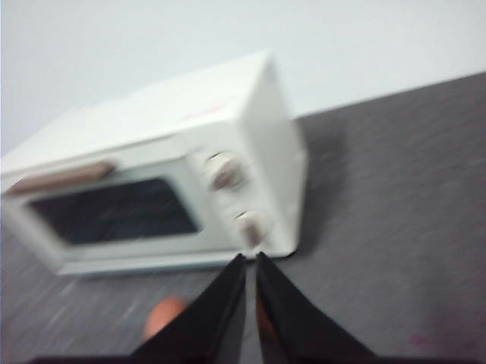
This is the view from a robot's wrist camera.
If air were blown at the egg at [163, 316] from the photo's middle outward, which way would the egg at [163, 316] be pushed, left or right?
A) right B) left
-> B
If you read the photo like a line of English text, does the egg at [163, 316] come before or after the middle?
A) after B) before
-> B
If this photo were turned upside down, which would then appear lower in it: the oven at [166, 175] or the egg at [163, 316]?
A) the egg B) the oven
-> B
